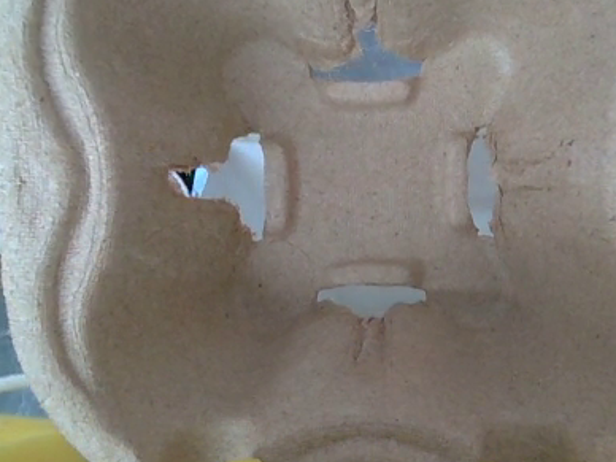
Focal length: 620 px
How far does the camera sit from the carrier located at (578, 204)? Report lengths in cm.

9.3 cm

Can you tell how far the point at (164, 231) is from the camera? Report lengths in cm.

10.3 cm

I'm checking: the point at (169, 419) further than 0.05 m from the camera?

yep

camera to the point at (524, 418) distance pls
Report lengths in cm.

8.8 cm

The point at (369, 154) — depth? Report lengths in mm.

119 mm

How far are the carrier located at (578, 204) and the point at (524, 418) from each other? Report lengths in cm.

3.4 cm

